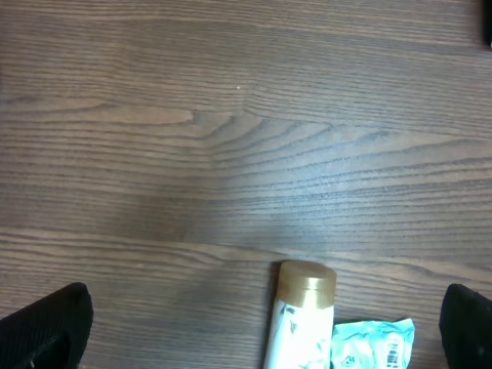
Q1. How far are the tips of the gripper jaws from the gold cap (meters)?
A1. 0.174

